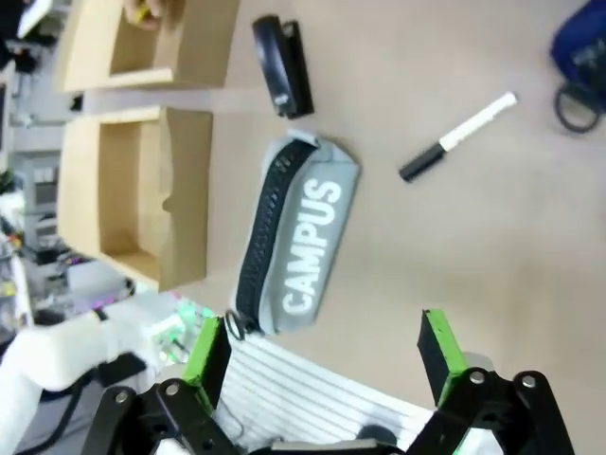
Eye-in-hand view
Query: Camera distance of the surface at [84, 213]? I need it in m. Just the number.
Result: 0.521
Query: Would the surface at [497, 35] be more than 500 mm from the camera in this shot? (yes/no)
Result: no
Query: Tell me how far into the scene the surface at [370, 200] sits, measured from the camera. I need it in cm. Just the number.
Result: 35.0
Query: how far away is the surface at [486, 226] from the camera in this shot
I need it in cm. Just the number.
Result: 29.2
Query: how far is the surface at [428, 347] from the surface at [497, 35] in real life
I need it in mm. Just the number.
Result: 295
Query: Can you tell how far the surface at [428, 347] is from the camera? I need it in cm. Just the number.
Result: 13.3
